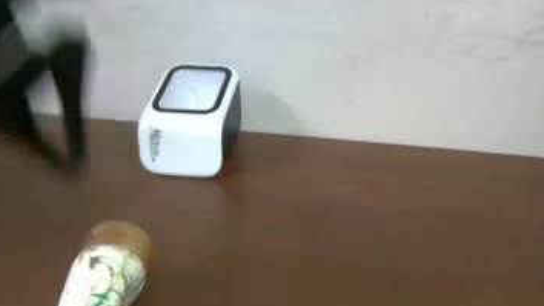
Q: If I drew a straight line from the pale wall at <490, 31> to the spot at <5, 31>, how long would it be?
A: 476mm
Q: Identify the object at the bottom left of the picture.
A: It is a rounded object with a brownish tip and a white, green-patterned body, only partly in view.
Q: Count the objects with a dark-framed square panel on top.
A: There is one.
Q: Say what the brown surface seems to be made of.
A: Dark wood or wood-look laminate.
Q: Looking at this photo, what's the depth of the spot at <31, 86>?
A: 240mm
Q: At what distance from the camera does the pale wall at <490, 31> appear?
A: 542mm
